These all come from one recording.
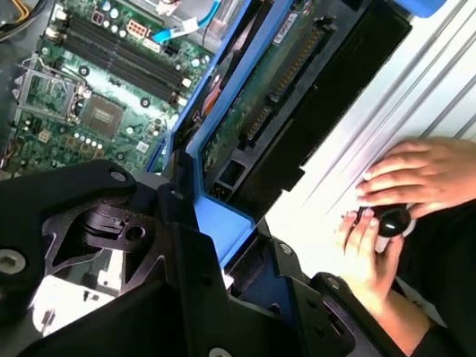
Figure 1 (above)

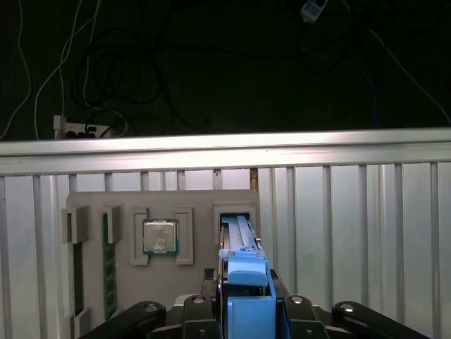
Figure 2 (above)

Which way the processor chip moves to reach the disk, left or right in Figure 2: right.
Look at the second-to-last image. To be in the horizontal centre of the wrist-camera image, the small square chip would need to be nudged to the right.
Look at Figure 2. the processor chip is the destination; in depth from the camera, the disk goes farther
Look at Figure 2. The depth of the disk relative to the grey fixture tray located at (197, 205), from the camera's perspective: closer.
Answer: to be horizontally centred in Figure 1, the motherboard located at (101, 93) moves right.
